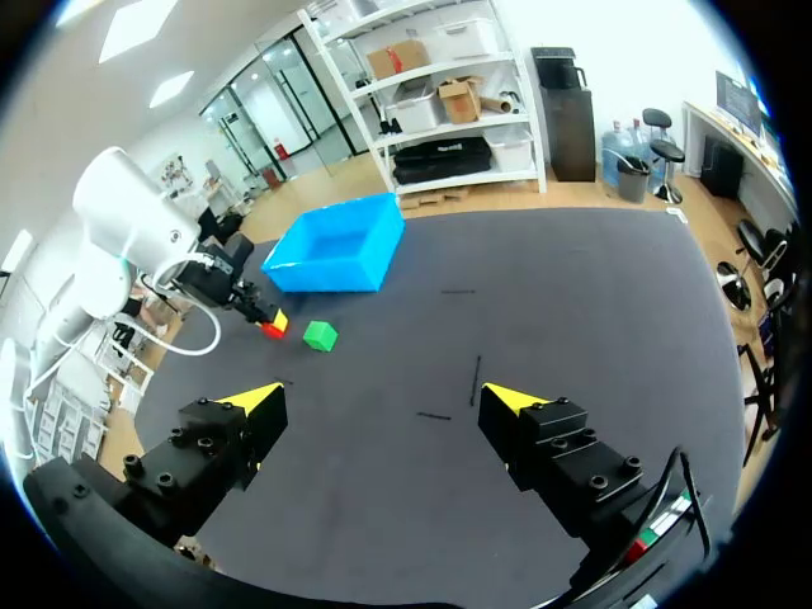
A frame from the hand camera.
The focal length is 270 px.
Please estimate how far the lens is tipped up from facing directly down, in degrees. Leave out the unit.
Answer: 43
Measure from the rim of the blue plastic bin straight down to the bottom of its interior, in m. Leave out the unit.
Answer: 0.070
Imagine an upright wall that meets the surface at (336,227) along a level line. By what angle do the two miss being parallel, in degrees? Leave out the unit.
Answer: 5
